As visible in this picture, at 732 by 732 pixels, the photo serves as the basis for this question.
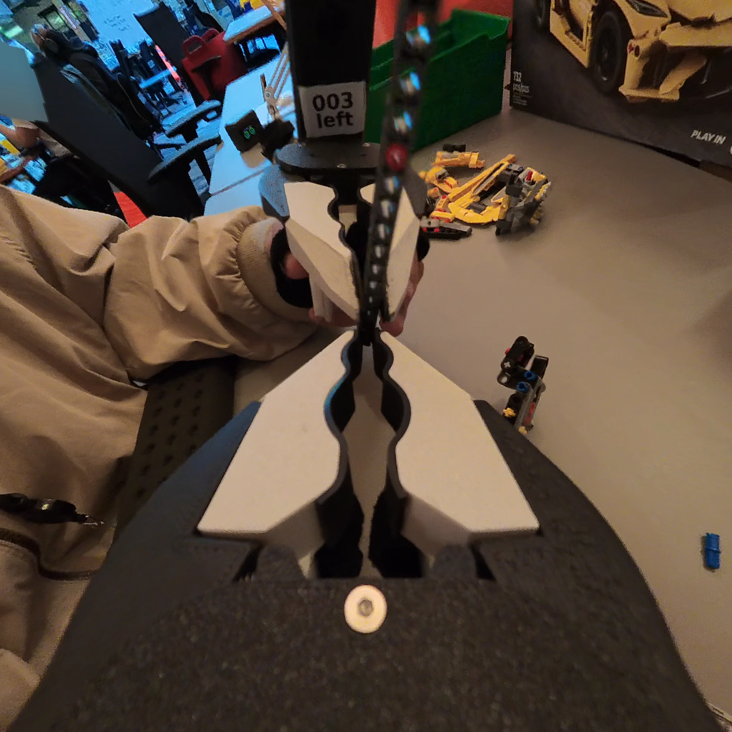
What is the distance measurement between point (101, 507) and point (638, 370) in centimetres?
45.9

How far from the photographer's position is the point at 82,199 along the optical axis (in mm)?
2897

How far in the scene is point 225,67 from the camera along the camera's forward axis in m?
2.499

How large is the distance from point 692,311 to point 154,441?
0.452m

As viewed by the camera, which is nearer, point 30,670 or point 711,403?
point 711,403

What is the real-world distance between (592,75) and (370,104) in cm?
26.5

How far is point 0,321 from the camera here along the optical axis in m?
0.289

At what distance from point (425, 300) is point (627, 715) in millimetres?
326

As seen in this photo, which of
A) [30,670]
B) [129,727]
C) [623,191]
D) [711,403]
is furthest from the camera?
[623,191]

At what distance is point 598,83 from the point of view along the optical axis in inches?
15.05

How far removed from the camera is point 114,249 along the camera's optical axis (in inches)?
14.93

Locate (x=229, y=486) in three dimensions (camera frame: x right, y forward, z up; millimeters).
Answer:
(-28, 72, -25)

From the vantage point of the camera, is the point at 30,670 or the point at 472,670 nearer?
the point at 472,670

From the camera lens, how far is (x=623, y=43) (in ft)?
1.126

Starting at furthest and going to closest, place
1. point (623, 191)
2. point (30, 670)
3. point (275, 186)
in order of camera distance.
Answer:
point (623, 191) → point (30, 670) → point (275, 186)

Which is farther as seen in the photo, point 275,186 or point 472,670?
point 275,186

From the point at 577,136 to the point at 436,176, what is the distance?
0.176 meters

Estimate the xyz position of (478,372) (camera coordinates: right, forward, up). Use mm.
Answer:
(91, 276, -5)

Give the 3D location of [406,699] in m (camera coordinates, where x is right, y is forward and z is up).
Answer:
(0.005, 0.041, -0.040)

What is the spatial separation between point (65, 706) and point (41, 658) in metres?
0.339

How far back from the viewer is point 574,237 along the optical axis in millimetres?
328

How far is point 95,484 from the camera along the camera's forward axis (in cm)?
31.1

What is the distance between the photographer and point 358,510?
0.240 metres
